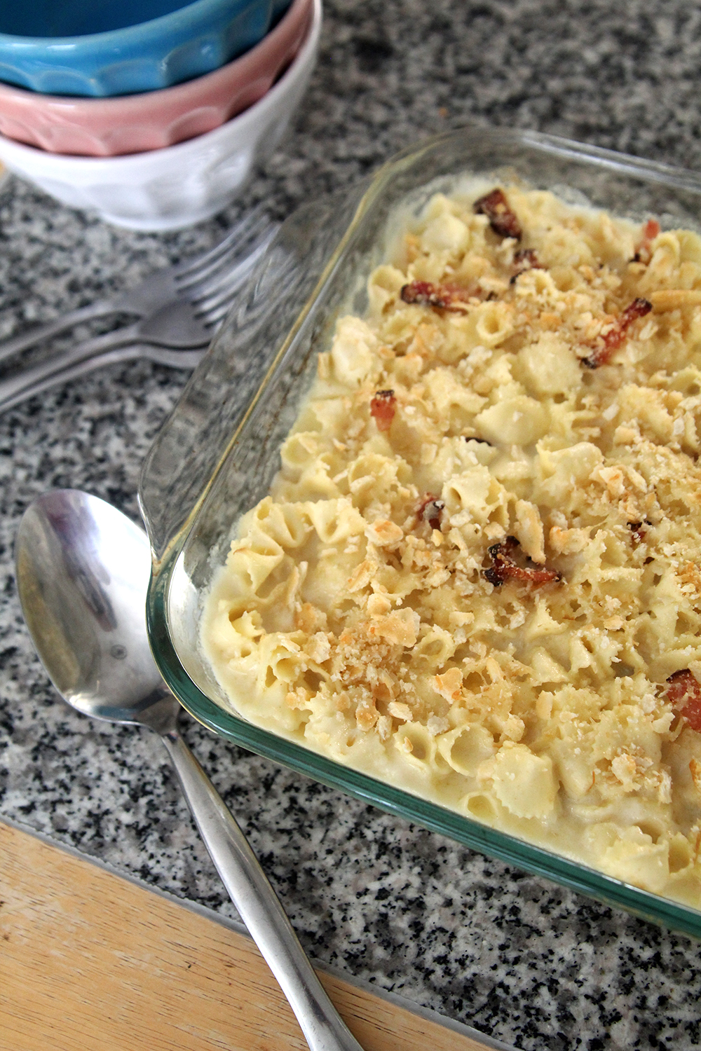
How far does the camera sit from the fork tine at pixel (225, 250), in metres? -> 0.504
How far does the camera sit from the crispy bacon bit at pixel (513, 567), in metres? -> 0.406
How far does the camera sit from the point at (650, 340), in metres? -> 0.441
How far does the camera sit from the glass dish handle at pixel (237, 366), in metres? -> 0.453
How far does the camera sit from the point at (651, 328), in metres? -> 0.439
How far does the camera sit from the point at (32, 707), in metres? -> 0.434
